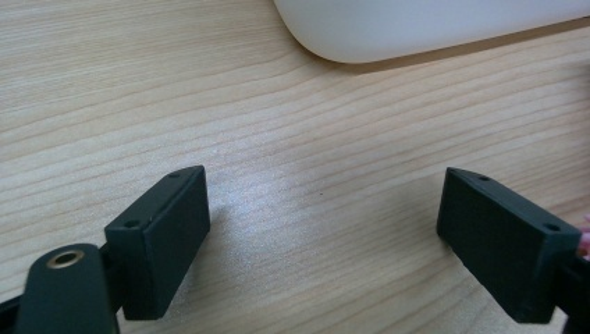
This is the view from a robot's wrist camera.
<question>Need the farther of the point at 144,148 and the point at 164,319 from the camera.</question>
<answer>The point at 144,148, it's more distant.</answer>
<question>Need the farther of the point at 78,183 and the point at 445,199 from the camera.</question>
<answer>The point at 78,183, it's more distant.</answer>
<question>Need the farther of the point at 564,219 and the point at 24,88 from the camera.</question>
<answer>The point at 24,88, it's more distant.</answer>
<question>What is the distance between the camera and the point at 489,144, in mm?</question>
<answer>It's roughly 124 mm from the lens.</answer>
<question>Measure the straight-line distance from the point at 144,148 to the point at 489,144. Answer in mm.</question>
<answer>roughly 141 mm</answer>
